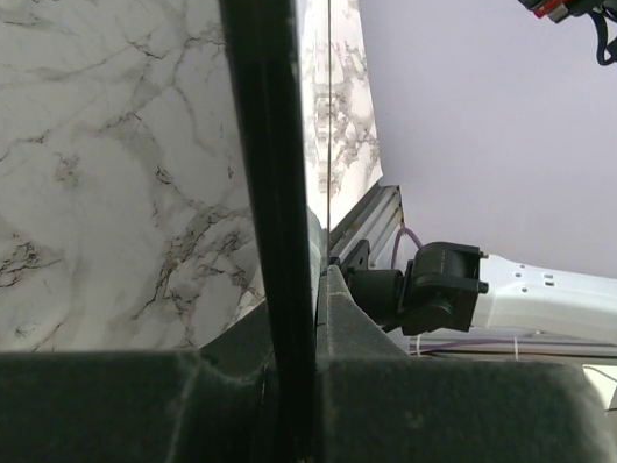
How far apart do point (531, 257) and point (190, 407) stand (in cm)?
78.7

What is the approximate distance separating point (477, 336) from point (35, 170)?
745 mm

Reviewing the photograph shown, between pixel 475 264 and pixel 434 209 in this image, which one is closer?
pixel 475 264

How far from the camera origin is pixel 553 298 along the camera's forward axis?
1.365 feet

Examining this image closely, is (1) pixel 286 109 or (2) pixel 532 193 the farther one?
(2) pixel 532 193

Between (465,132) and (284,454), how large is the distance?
0.691 meters

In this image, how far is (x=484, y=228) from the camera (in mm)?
737

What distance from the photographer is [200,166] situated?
0.296 meters

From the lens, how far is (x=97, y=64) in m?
0.224

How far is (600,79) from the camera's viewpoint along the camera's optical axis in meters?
0.600

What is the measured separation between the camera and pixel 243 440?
0.182 feet

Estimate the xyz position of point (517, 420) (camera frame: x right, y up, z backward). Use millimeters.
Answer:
(14, -13, -31)

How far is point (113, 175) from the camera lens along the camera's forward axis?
0.232 m

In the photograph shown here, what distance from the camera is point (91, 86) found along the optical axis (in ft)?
0.724

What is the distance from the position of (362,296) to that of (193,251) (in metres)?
0.248

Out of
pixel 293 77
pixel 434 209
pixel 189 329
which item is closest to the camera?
pixel 293 77

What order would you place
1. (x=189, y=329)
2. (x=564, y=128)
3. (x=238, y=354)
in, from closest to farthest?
1. (x=238, y=354)
2. (x=189, y=329)
3. (x=564, y=128)

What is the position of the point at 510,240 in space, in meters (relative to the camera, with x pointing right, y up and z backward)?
(0.331, -0.014, -0.730)

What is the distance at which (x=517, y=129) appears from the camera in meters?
0.662

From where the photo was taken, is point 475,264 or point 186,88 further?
point 475,264

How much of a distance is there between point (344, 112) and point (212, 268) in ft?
1.068

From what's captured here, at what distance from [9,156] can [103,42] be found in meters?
0.079

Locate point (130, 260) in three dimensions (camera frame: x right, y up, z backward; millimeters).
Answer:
(-92, -15, -241)
